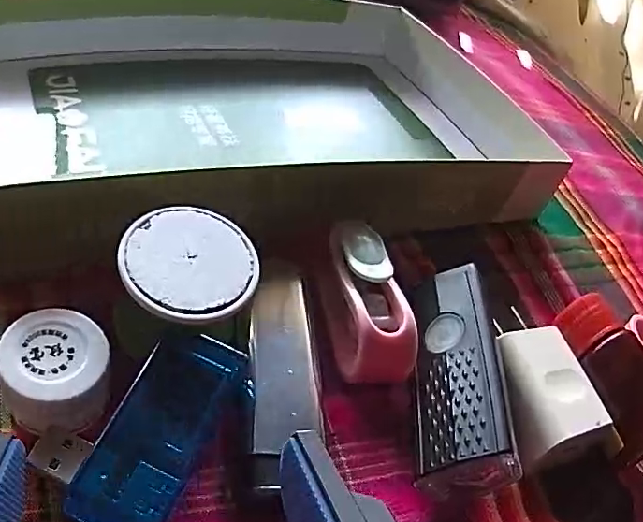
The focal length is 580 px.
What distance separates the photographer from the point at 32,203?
13.2 centimetres

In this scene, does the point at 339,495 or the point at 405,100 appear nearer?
the point at 339,495

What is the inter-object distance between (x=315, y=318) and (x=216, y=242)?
0.161 ft

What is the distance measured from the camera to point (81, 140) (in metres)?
0.201

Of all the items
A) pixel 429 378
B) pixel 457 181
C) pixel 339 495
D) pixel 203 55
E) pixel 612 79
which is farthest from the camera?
pixel 612 79

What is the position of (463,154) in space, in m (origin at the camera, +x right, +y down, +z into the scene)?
(0.074, -0.053, 0.286)

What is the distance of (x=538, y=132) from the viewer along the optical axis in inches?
10.31

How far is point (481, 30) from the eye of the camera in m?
0.503

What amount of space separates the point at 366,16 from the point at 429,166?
162 mm

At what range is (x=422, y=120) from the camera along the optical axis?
29.9 centimetres

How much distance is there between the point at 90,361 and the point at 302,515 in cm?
5.9

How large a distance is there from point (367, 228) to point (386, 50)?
0.660ft

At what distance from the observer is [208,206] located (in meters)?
0.162

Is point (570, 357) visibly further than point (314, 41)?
No

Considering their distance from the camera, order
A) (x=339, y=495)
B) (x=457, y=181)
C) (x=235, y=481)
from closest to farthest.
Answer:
(x=339, y=495) → (x=235, y=481) → (x=457, y=181)

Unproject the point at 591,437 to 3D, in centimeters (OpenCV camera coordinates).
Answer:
(8.7, 5.1, 16.0)

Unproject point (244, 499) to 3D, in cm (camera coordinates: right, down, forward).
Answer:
(-1.6, 5.6, 12.7)

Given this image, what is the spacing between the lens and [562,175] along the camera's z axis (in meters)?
0.251

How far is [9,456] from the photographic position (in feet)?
0.307

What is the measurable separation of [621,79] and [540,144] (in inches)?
17.63

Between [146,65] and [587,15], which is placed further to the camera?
[587,15]

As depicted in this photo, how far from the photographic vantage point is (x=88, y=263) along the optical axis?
15.5 cm

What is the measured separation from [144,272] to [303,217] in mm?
69
